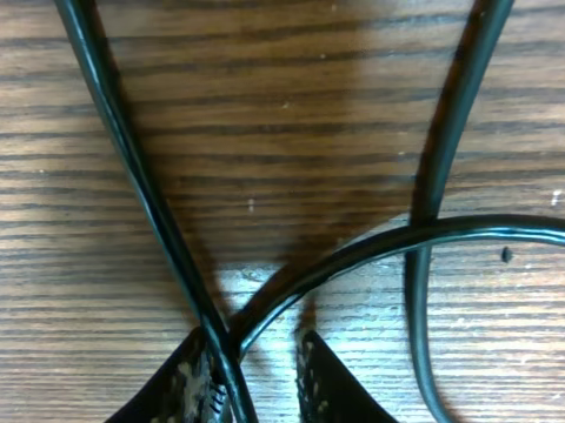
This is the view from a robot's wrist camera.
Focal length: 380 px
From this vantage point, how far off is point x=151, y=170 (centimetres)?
Roughly 7.4 cm.
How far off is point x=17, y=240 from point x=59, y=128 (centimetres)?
About 3.0 cm, straight-line.
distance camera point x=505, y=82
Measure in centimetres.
Approximately 6.7 cm.
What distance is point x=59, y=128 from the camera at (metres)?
Roughly 0.070 m from the viewpoint.
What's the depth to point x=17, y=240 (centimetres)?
Its depth is about 8.2 cm.
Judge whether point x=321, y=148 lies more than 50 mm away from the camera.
Yes
